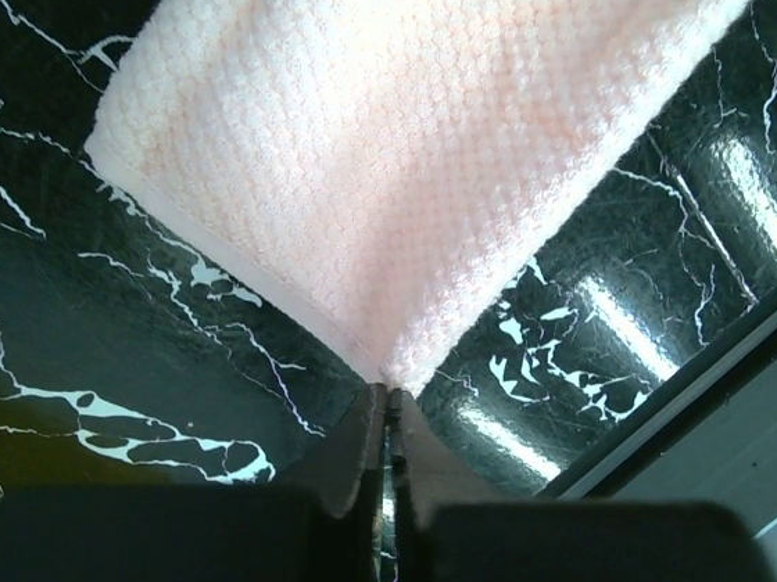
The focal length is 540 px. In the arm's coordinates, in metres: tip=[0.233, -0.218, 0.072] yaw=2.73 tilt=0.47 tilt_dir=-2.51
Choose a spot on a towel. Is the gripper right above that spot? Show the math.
Towel: pixel (371, 153)
Where the gripper would land: (379, 377)
Gap right in the image ≈ 0.003 m
Gap up in the image ≈ 0.060 m
Image right, in the arm's axes = (cos(yaw), sin(yaw)) = (cos(2.73), sin(2.73)) = (-0.916, 0.400)
Image up, in the arm's axes = (-sin(yaw), cos(yaw)) = (-0.400, -0.916)
Move = gap right · image right + gap up · image up = 0.003 · (-0.916, 0.400) + 0.060 · (-0.400, -0.916) = (-0.027, -0.054) m
Target = tip + move = (0.233, -0.218) + (-0.027, -0.054) = (0.206, -0.272) m
Distance to move = √((-0.027)² + (-0.054)²) = 0.060 m
Lined up (within 0.02 m)? 0.060 ≥ 0.02, so no
